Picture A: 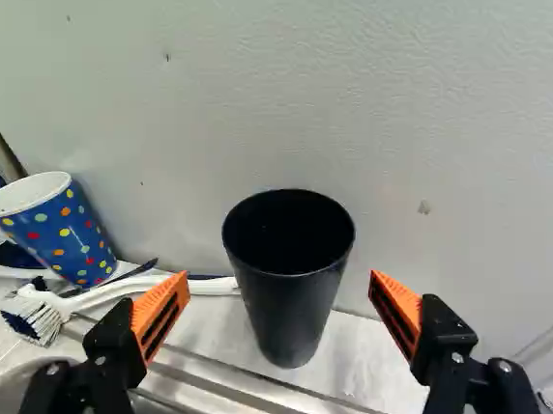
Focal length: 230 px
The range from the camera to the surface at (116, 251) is 35.7 centimetres.
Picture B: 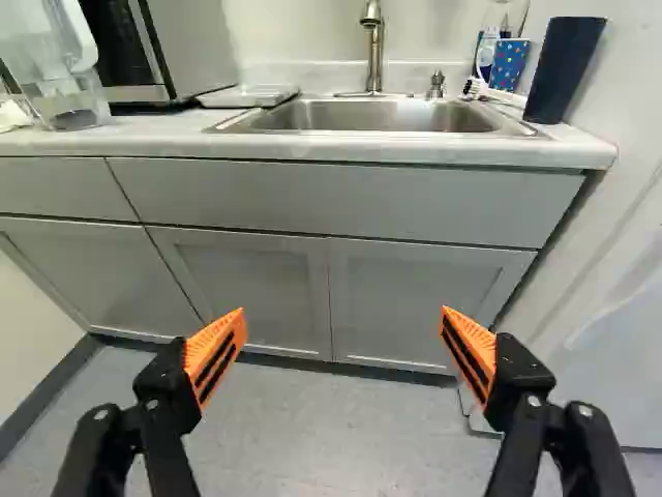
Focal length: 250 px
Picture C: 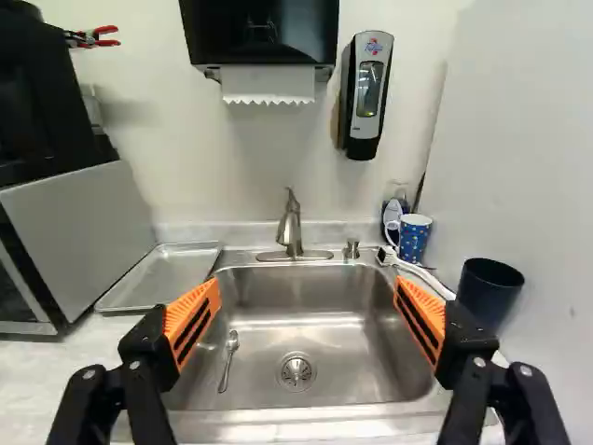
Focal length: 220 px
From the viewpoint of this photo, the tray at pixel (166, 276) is 66.1 centimetres away.
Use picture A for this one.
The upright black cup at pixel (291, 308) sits 14.1 centimetres from the camera.
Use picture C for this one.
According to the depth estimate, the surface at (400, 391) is 49.7 centimetres from the camera.
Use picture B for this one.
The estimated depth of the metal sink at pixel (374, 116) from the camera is 78.8 centimetres.
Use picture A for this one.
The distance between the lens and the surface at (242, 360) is 23.1 centimetres.
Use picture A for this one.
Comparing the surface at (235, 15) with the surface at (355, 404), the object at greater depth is the surface at (355, 404).
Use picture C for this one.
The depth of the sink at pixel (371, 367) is 58.3 centimetres.
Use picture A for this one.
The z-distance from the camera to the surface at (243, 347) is 24.1 centimetres.
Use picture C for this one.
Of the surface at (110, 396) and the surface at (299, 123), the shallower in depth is the surface at (110, 396).
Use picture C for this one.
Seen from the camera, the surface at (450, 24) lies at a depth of 56.8 centimetres.
